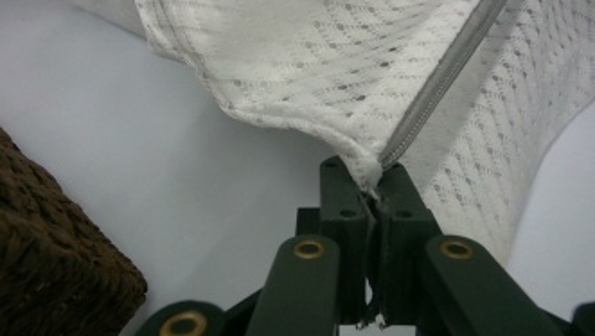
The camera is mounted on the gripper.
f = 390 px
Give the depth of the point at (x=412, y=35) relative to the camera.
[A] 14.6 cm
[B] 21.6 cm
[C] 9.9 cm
C
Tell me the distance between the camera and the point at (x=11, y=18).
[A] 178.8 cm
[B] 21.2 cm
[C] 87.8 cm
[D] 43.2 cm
B
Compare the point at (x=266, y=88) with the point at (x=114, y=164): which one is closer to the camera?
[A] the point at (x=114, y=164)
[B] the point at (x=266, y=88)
B
